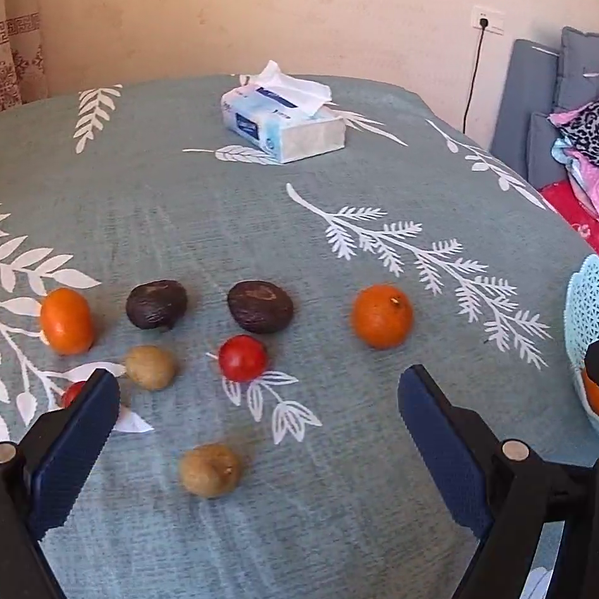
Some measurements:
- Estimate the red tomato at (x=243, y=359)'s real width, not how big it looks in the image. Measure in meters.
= 0.027
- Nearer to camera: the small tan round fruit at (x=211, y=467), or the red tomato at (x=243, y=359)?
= small tan round fruit
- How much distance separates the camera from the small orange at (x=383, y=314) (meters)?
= 0.222
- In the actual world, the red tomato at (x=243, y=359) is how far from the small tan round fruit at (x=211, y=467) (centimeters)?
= 6.5
